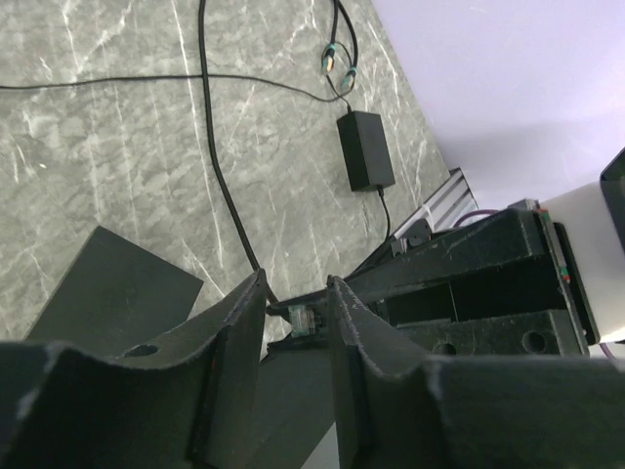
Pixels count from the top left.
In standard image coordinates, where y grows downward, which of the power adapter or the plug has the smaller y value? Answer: the power adapter
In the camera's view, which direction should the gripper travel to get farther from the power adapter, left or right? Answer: left
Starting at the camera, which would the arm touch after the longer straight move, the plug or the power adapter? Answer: the power adapter
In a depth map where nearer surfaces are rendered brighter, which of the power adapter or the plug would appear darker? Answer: the power adapter
